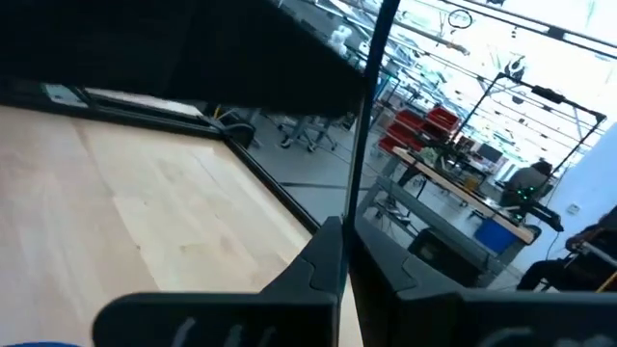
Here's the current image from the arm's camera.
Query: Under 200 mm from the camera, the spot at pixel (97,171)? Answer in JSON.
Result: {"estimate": false}
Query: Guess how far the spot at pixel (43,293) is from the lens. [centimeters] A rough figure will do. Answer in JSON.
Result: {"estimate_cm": 25}
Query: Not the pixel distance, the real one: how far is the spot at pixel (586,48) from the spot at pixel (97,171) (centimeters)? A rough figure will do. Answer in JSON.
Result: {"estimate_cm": 411}
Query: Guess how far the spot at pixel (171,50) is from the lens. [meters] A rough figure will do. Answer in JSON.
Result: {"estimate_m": 0.06}
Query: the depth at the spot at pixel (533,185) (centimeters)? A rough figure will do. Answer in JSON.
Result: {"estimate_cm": 244}
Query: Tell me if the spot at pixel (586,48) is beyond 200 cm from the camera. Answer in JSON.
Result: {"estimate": true}
